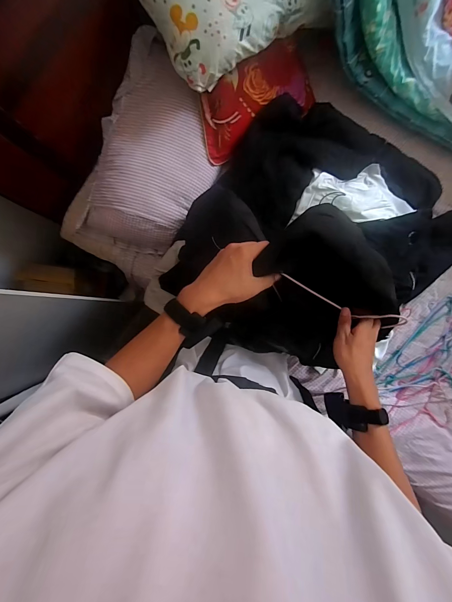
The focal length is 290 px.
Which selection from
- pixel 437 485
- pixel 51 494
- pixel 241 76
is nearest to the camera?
pixel 51 494

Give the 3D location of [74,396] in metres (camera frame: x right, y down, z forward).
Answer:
(-0.162, 0.102, 0.307)

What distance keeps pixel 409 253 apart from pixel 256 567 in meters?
1.034

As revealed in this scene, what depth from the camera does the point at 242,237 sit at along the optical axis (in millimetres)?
609

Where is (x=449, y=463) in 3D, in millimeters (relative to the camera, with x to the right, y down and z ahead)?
(793, 579, 1019)

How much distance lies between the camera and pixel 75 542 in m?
0.165

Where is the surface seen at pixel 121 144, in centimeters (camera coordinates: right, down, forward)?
(-34.4, -51.5, 94.2)

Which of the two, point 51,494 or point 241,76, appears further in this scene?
point 241,76

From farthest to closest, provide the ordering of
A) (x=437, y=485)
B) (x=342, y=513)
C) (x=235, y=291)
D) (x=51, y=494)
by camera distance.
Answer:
(x=437, y=485)
(x=235, y=291)
(x=342, y=513)
(x=51, y=494)

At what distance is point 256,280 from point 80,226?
855mm

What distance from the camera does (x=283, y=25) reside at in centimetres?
88.5

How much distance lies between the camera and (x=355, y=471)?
12.31 inches

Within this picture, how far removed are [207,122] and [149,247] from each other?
460 mm

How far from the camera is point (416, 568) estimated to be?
21.7 cm

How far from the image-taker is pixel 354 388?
0.451 metres

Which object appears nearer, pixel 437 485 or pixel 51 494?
pixel 51 494

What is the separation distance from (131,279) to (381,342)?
0.966 m

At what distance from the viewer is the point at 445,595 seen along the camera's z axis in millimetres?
200

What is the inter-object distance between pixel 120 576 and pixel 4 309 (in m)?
0.832

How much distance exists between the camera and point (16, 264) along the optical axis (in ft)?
4.239

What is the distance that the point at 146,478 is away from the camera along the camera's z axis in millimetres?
211

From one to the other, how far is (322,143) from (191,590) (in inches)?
40.96

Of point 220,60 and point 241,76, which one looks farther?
point 241,76
